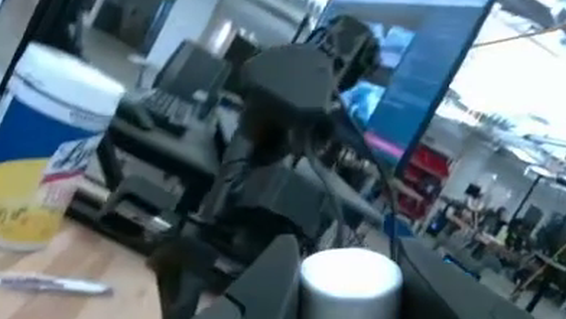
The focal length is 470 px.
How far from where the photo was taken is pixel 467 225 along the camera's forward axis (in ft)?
17.47

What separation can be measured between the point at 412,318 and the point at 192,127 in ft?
4.10

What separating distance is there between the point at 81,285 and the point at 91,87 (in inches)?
8.50

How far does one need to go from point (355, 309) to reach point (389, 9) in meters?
1.22

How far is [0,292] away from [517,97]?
5467 millimetres

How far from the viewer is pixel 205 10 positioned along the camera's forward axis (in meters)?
5.04

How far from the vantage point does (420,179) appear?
555.7 cm

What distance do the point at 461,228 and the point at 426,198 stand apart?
52.9 centimetres

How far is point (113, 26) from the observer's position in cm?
508.1

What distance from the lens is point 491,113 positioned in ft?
16.94

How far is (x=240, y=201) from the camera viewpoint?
318 mm

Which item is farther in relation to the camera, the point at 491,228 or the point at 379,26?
the point at 491,228

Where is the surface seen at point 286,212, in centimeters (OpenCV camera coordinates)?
(0.3, 3.4, 30.0)

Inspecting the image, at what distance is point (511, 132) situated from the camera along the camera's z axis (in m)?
5.17

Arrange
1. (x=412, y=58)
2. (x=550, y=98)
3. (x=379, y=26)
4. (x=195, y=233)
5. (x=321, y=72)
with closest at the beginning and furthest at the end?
(x=195, y=233)
(x=321, y=72)
(x=412, y=58)
(x=379, y=26)
(x=550, y=98)

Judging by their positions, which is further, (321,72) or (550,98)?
(550,98)

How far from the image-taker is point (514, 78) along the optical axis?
4.99 meters

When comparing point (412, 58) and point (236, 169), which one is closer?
point (236, 169)

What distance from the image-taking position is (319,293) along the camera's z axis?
85 mm

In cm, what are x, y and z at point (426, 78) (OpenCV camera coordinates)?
(31.3, -17.5, 100.8)

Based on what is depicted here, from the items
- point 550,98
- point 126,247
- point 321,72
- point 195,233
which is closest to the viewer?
point 195,233

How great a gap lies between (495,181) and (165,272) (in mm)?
5542

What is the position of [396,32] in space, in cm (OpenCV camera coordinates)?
(27.9, -31.0, 114.2)
